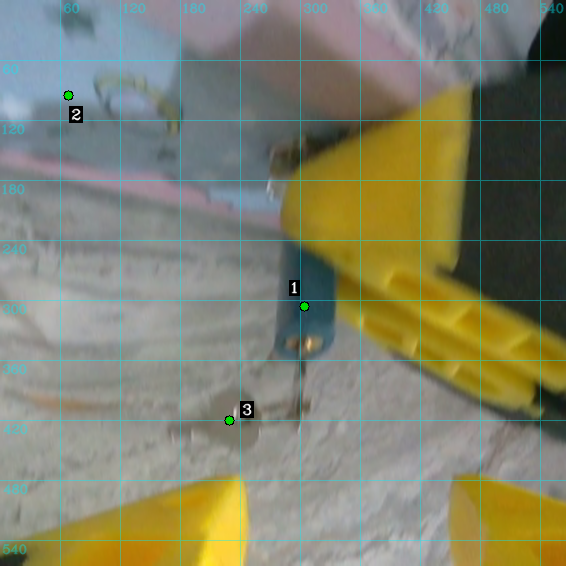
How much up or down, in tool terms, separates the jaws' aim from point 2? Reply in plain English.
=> Estimate: 6.6 cm up.
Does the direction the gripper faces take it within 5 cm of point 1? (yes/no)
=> Yes
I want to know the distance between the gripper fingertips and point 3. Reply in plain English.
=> Around 6.9 cm, I'd say.
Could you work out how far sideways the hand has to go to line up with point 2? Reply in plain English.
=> It comes to 5.1 cm left.
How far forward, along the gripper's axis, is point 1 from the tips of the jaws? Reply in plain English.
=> 2.2 cm in the pointing direction.
